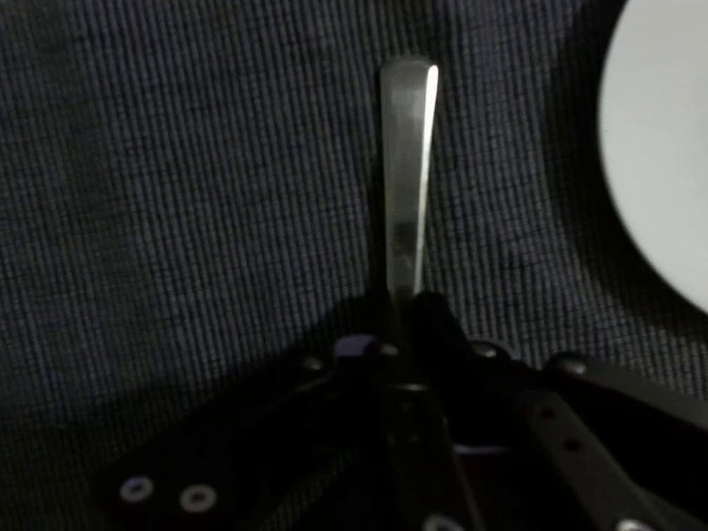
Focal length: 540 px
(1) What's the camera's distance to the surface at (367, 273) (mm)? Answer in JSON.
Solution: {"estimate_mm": 171}
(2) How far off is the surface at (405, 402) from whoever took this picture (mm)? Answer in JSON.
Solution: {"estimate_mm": 101}
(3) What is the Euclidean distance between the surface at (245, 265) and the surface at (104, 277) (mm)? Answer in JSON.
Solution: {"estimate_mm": 47}
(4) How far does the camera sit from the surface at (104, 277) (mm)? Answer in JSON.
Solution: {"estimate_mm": 171}
